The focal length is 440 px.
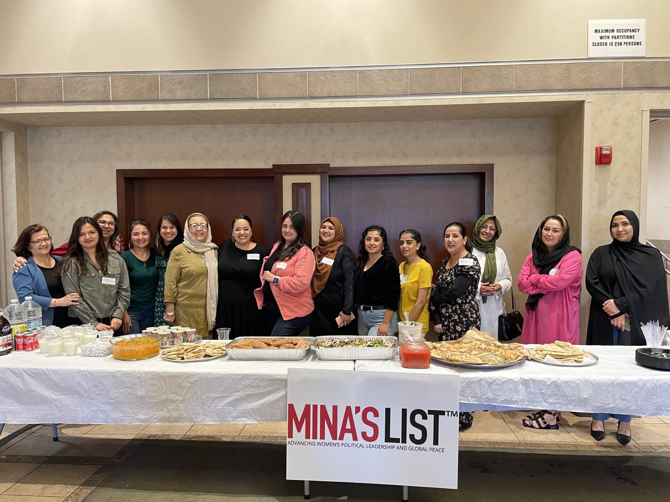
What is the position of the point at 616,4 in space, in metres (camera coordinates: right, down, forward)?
(2.24, -1.96, 3.48)

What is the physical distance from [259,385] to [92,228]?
1.83 m

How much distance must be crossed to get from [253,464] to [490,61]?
3427 millimetres

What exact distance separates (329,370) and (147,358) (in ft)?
3.29

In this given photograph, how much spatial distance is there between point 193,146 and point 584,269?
12.0 ft

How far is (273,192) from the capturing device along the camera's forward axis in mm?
4320

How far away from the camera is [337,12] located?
3.59 m

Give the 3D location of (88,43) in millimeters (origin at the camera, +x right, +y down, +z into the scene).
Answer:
(-2122, -1788, 3760)

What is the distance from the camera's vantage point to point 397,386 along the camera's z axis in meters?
1.96

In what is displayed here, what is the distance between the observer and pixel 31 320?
8.38ft

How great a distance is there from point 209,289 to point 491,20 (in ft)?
10.3

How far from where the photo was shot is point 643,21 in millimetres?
3461

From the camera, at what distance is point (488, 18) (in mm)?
3543

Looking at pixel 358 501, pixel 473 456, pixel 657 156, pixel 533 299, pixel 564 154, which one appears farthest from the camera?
pixel 657 156

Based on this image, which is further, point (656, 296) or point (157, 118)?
point (157, 118)

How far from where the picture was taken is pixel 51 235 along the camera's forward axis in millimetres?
4332

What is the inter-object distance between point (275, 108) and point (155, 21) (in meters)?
1.28

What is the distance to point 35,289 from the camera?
9.59 feet

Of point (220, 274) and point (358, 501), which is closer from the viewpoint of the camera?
point (358, 501)

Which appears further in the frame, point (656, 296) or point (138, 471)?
point (656, 296)

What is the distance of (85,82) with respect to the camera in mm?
3760

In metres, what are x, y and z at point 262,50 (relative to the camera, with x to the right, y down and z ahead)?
(-0.61, -1.69, 3.67)

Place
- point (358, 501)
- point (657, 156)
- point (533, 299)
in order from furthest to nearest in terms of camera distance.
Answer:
point (657, 156) → point (533, 299) → point (358, 501)
